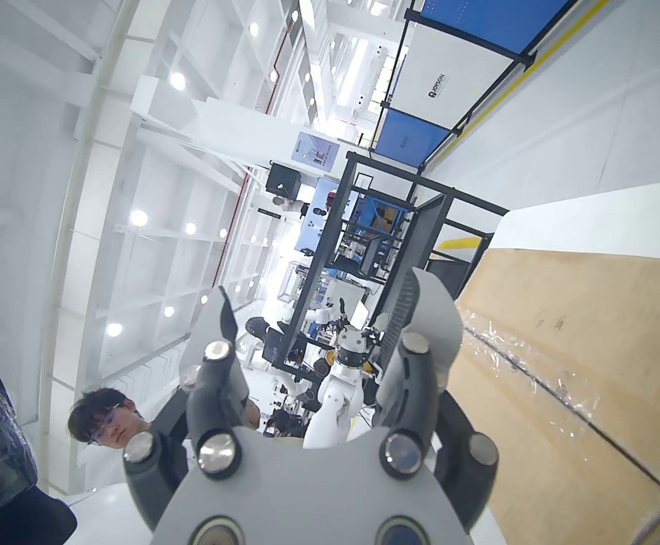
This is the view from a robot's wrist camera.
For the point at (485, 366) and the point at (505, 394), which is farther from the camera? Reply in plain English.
The farther one is the point at (485, 366).
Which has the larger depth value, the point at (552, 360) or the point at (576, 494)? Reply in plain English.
The point at (552, 360) is farther.
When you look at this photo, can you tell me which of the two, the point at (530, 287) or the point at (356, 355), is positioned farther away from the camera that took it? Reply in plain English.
Probably the point at (356, 355).
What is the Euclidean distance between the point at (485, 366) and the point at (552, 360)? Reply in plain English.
Around 0.086 m.
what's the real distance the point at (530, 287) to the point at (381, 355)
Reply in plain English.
0.660 m or so.
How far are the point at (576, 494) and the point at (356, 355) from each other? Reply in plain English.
Around 0.463 m.
